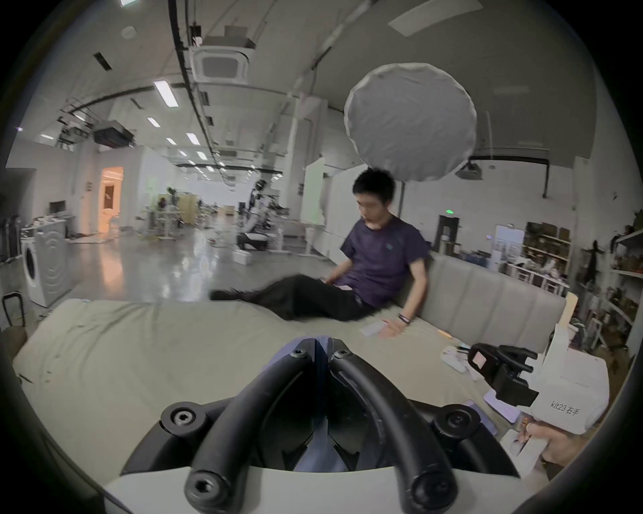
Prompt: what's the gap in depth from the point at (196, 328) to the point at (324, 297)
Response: 255 mm.

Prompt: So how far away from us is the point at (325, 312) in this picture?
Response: 775 mm.

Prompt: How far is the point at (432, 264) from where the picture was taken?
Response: 812 mm.

